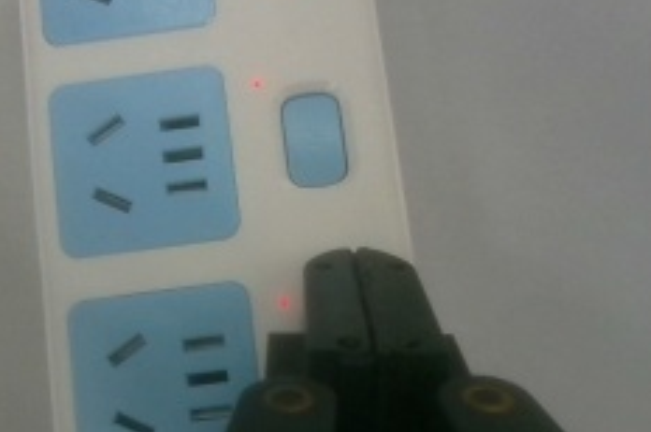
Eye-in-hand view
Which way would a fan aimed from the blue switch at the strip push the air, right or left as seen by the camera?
left
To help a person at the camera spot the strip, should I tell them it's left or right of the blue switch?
left
